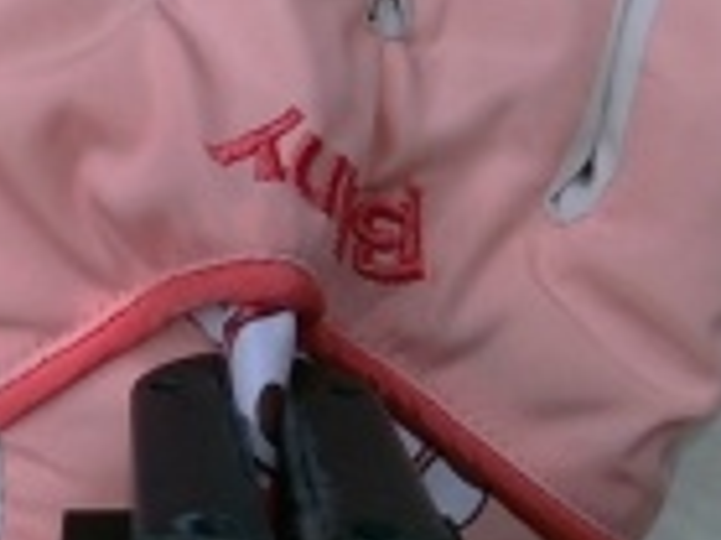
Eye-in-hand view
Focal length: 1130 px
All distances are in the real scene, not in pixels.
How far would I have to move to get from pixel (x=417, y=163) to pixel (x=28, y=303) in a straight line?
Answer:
Roughly 4.5 centimeters
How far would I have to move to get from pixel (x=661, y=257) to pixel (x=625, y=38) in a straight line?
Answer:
Roughly 2.4 centimeters
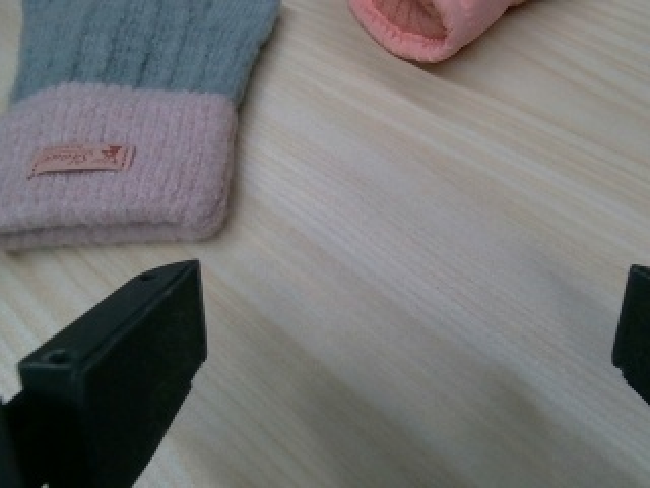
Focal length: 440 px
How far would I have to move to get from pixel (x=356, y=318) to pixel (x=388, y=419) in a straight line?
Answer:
Roughly 3.0 centimeters
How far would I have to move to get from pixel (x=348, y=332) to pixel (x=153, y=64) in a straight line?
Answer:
Roughly 12.4 centimeters
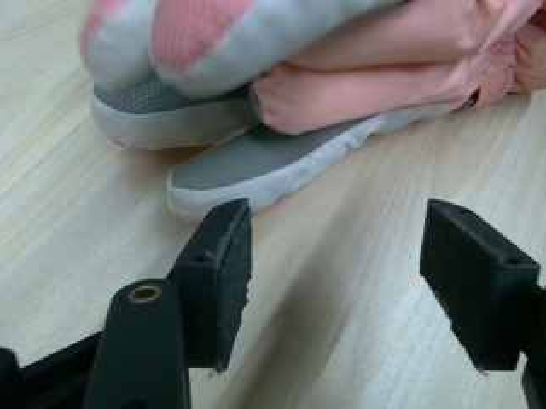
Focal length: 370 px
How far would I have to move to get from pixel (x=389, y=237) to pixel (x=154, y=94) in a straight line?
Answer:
Roughly 10.1 centimeters
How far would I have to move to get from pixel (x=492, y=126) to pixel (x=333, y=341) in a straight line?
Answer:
Roughly 13.3 centimeters
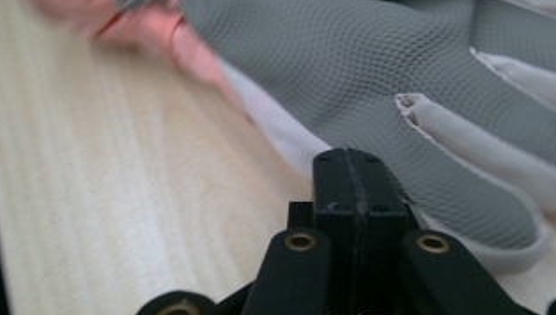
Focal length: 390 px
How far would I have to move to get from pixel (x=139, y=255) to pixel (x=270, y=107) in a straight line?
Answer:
Roughly 6.4 centimeters
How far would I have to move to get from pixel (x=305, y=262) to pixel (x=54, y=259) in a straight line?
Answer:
Roughly 10.5 centimeters
